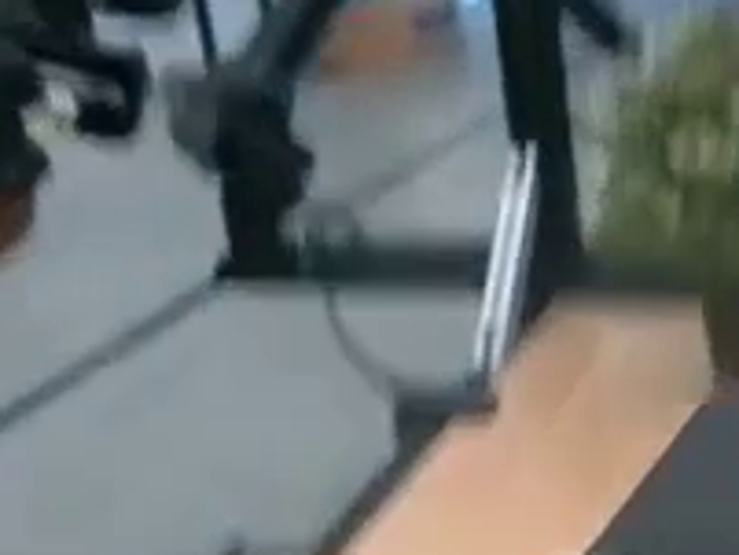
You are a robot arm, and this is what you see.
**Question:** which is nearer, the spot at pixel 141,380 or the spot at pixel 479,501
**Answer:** The spot at pixel 479,501

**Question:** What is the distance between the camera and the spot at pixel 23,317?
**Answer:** 349.3 centimetres

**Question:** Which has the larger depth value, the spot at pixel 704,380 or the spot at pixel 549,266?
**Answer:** The spot at pixel 549,266

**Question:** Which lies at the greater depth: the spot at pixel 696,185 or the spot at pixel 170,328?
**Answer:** The spot at pixel 170,328

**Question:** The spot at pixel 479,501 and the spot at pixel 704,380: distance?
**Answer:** 16.3 centimetres

